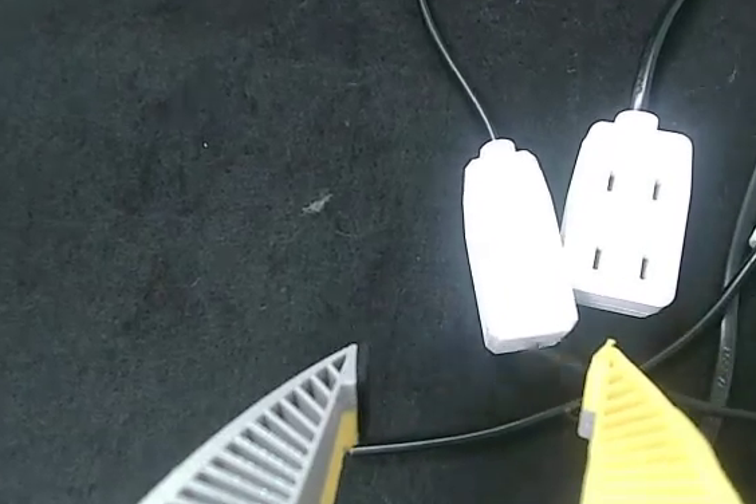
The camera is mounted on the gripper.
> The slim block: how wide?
approximately 2 cm
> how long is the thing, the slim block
approximately 6 cm
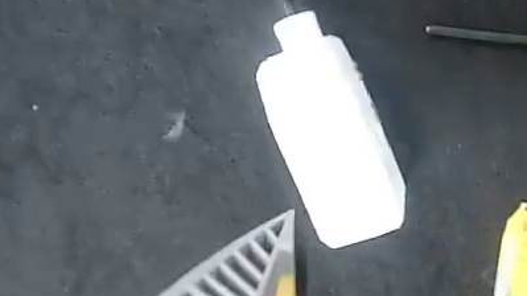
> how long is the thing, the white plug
approximately 6 cm
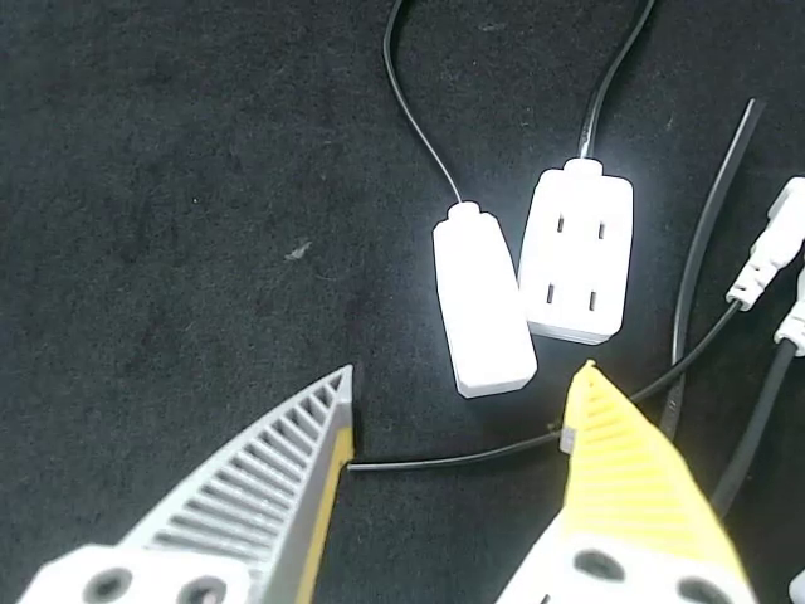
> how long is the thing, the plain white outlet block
approximately 5 cm
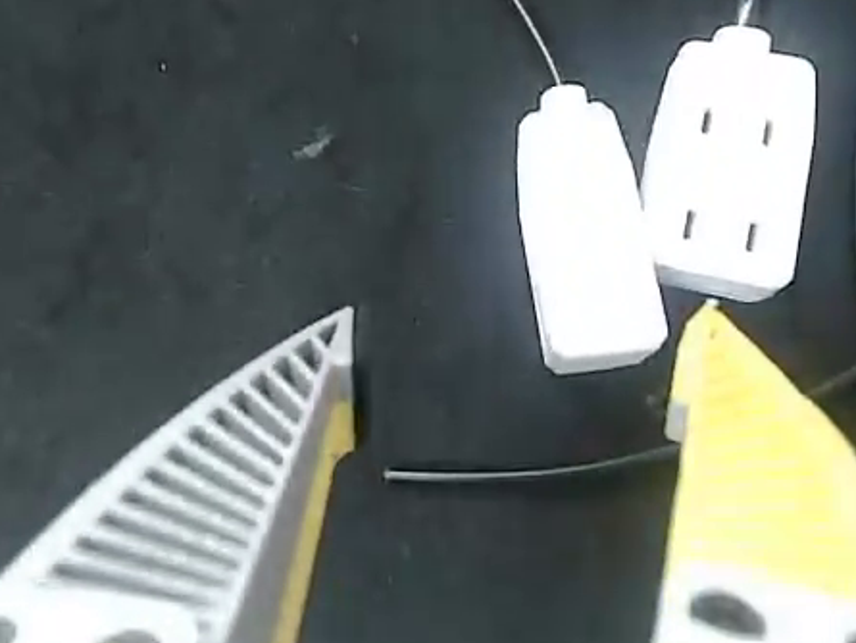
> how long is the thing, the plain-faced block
approximately 5 cm
